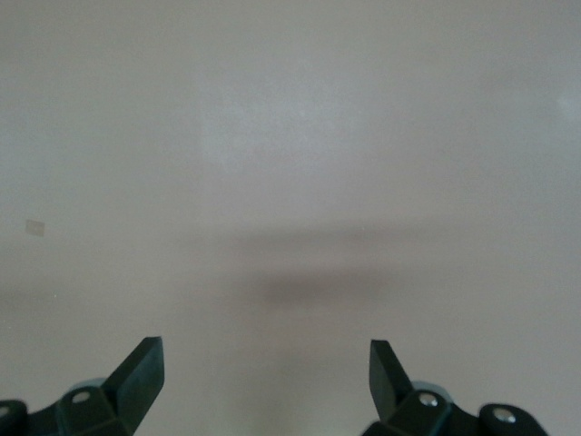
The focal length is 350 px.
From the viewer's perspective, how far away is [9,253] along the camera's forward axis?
57.0cm

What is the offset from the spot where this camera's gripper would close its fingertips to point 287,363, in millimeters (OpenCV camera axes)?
(2, 184, 427)

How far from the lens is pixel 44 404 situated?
0.604m

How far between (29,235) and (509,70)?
79.7cm

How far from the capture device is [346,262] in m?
0.567

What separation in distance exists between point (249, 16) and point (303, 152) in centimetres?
21.5

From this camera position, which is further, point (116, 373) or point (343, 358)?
point (343, 358)

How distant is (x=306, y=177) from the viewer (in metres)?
0.549

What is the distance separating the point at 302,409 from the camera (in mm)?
601

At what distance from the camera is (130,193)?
1.820 ft

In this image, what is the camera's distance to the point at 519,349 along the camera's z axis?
0.581m

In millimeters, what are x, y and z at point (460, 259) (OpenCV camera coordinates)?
(271, 64, 564)

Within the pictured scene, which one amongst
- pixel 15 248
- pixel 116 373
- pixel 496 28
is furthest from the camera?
pixel 15 248

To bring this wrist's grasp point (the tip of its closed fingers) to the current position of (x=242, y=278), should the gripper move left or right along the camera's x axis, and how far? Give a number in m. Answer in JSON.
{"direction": "left", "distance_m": 0.070}

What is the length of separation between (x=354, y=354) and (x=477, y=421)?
51.8 centimetres

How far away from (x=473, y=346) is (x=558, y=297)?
0.159m

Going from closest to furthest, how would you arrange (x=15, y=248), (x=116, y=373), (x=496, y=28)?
(x=116, y=373), (x=496, y=28), (x=15, y=248)

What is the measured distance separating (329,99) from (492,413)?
19.55 inches

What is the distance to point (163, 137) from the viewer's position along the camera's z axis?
0.543 meters

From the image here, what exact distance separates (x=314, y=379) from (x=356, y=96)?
465 millimetres

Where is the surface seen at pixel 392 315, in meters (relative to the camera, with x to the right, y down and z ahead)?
(0.164, 0.158, 0.577)

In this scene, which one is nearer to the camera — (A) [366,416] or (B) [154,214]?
(B) [154,214]

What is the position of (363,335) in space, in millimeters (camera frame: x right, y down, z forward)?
(118, 193, 582)

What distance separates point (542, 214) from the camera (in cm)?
55.3

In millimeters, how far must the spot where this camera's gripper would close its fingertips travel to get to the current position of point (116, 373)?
67

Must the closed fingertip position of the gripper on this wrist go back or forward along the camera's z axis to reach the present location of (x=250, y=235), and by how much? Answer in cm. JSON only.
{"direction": "forward", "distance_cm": 39.8}
